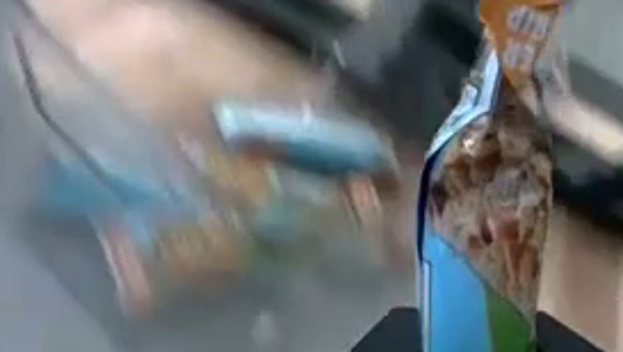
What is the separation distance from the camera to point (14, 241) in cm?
32.2

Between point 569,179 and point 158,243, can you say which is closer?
point 158,243

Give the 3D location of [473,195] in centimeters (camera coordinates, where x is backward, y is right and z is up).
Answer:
(-8.7, 1.9, -0.2)

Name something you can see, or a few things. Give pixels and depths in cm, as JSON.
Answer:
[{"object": "green-tan granola bar", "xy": [496, 216], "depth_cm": 8.6}]

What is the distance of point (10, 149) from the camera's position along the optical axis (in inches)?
13.95

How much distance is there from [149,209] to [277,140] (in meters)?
0.09

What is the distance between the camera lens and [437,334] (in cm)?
8.7

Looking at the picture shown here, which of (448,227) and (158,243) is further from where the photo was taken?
(158,243)

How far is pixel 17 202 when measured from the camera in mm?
334

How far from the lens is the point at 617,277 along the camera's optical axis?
0.47 metres

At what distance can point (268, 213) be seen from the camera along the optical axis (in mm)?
355

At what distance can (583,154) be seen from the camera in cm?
53.3

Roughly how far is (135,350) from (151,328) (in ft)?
0.04

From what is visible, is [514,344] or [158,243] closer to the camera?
[514,344]

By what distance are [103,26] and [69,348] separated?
234mm

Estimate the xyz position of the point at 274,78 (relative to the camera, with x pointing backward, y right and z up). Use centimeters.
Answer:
(-49.4, -2.2, 6.2)

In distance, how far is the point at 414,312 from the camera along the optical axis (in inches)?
3.99

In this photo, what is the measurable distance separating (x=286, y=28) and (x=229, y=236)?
24.4 cm
